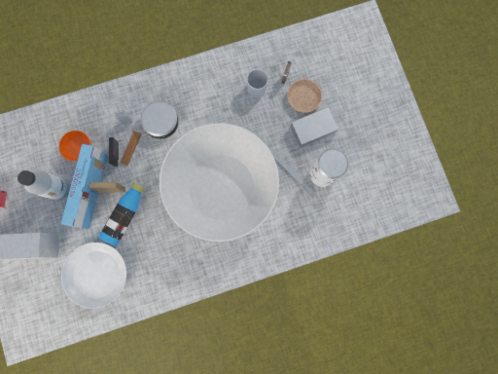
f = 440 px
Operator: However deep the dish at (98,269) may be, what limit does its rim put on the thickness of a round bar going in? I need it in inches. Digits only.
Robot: 5.6
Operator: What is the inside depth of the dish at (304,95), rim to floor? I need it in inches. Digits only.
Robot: 0.6
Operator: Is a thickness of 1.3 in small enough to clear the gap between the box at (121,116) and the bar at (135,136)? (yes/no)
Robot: no
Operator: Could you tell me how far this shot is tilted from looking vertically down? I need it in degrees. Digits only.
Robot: 9
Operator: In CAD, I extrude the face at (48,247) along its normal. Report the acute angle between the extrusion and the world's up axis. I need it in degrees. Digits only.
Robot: 90
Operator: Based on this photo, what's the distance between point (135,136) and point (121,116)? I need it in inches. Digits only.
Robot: 2.6
